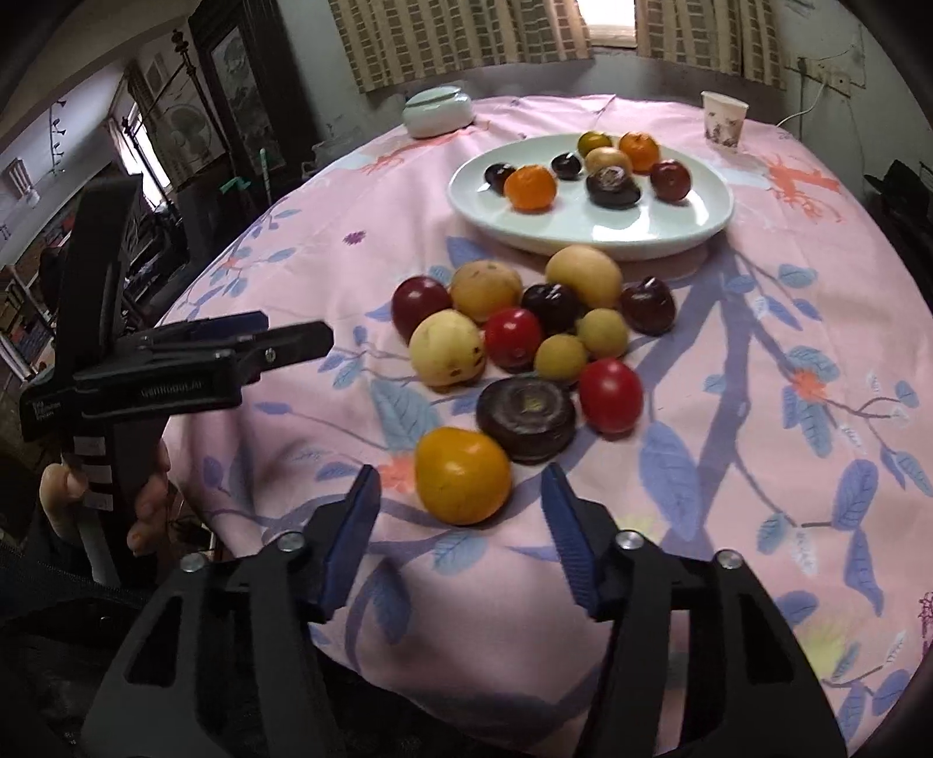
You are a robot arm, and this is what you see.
Question: Using the orange at x=529, y=188 as the origin, is the yellow-orange fruit at x=462, y=474 up or down along the image's vertical axis?
Answer: Down

Question: How should the orange at x=529, y=188 be displaced, using the camera's left/right, up/down and forward/back directions, so that it sits where the pale green lidded jar at x=438, y=112 is? Roughly is fine.
Answer: 98 mm to the left, 332 mm up and 260 mm forward

Question: The yellow-orange fruit at x=462, y=474 doesn't move. Which direction in the frame, up or down, does the white plate at x=589, y=225 have to travel to reach it?
Answer: Down

Question: Find the pale green lidded jar in the image. Is the white plate at x=589, y=225 to the right or left of it?
Answer: Right

Question: To place the pale green lidded jar at the dark red plum, would a person move it down or up in the picture?
Answer: Down

Question: I need to know whether the yellow-orange fruit at x=462, y=474 is narrow enough for fingers that open to 20 mm. Is it? (Y/N)
Answer: N

